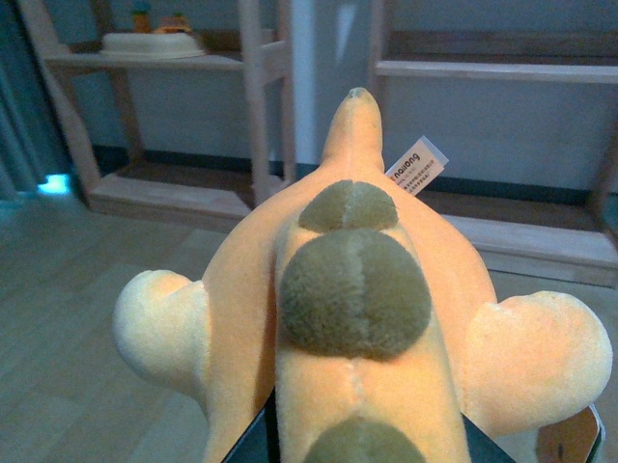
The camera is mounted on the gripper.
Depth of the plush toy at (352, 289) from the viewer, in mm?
About 64 mm from the camera.
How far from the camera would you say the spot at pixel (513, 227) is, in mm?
Maybe 1005 mm.
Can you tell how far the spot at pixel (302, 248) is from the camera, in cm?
I'd estimate 7.2 cm.
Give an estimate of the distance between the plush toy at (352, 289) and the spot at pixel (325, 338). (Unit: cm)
Close to 0.9 cm.
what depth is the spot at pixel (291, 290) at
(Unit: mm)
67 mm from the camera.
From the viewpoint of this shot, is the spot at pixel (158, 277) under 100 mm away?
no
